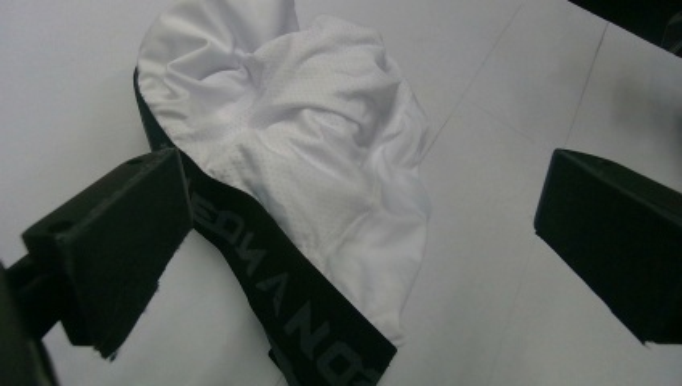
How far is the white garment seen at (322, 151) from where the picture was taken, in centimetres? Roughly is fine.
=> Its depth is about 16 centimetres.
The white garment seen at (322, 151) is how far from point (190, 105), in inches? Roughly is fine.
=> Roughly 3 inches in a straight line.
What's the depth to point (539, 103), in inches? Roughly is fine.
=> It's 12 inches away.
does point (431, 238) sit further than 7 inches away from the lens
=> Yes.
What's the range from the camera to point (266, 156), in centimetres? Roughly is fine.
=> 15 centimetres.
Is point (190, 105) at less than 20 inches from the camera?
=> Yes.
